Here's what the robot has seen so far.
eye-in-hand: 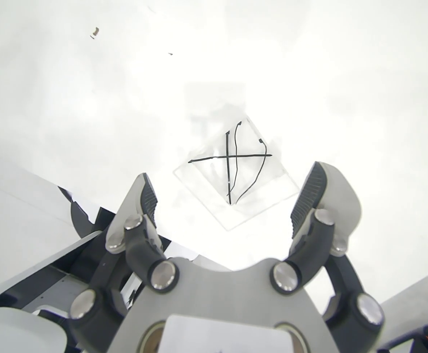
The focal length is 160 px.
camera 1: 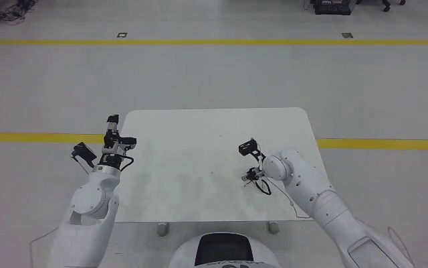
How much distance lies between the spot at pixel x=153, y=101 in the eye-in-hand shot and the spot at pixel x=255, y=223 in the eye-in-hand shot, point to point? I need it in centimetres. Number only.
20.8
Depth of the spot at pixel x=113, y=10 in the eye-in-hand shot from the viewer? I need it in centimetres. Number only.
14.7
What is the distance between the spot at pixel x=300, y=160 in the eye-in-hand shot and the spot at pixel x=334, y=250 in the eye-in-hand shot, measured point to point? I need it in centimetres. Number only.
13.2
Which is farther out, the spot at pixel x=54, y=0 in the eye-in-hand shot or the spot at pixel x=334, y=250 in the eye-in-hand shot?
spot at pixel x=54, y=0 in the eye-in-hand shot
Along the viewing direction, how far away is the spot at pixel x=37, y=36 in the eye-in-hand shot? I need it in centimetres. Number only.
16.9
